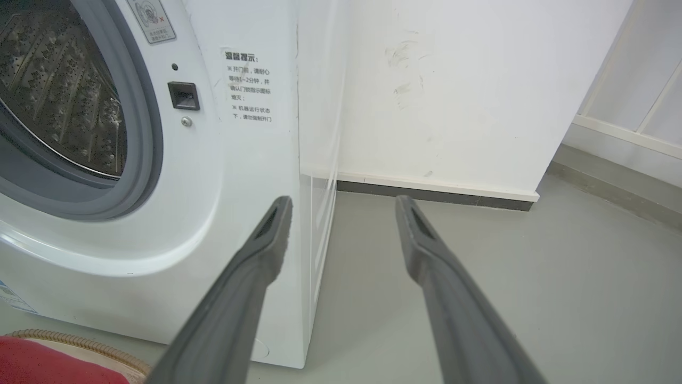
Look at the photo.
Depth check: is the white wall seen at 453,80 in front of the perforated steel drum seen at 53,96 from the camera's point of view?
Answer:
no
